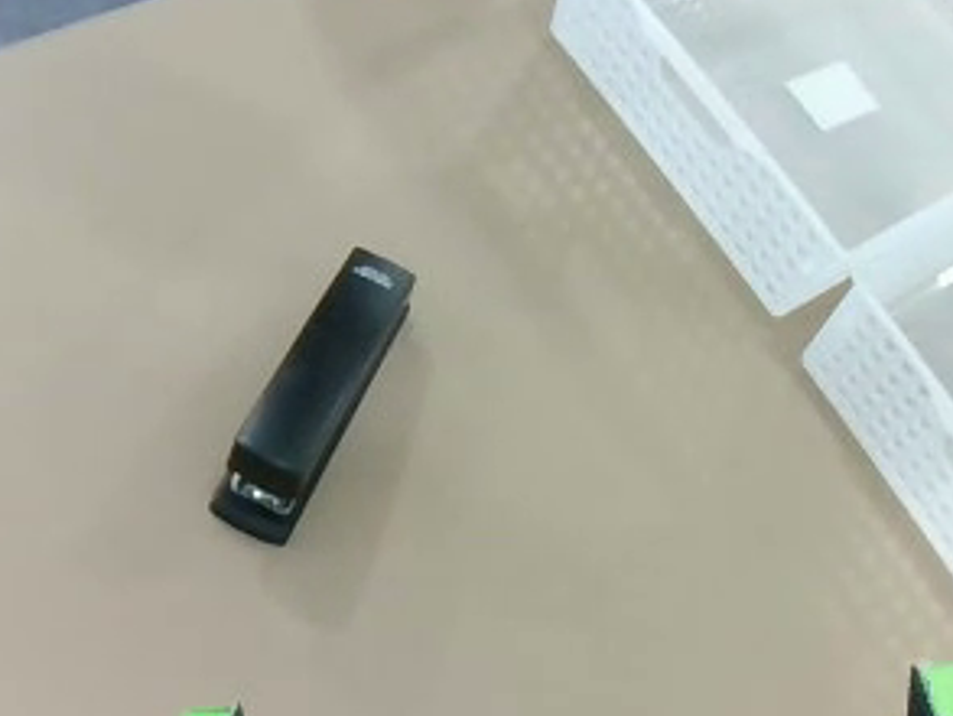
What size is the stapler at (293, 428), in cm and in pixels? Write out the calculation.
Actual size ≈ 12.0 cm
Opposite edges: (240, 532), (382, 258)
Apparent size = sqrt((382 - 240)^2 + (532 - 258)^2) = 309 px
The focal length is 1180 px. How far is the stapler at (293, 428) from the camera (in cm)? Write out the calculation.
Distance = focal length * actual size / apparent size = 1180 * 12.0 / 309 = 45.8 cm
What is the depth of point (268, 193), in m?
0.512
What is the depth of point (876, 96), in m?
0.635
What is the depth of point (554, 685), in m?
0.448
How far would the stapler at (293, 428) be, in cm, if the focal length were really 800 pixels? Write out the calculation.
Distance = focal length * actual size / apparent size = 800 * 12.0 / 309 = 31.1 cm
